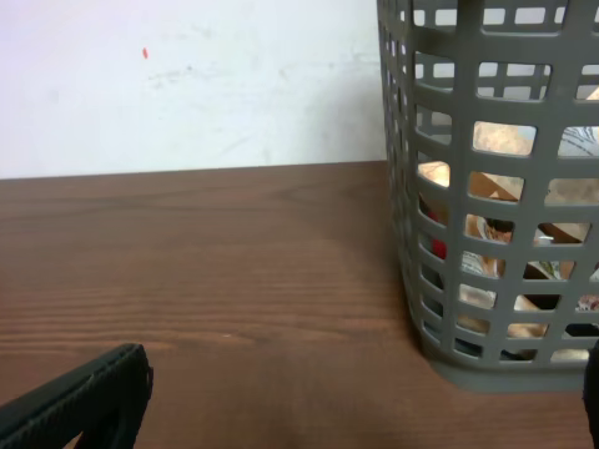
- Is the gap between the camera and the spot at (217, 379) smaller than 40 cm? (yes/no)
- Yes.
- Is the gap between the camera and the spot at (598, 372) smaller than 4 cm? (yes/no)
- No.
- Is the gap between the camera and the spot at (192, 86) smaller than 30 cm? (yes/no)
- No.
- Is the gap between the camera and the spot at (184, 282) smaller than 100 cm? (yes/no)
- Yes.
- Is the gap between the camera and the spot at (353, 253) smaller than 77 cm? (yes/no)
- Yes.
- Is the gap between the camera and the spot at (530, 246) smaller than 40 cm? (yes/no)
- Yes.
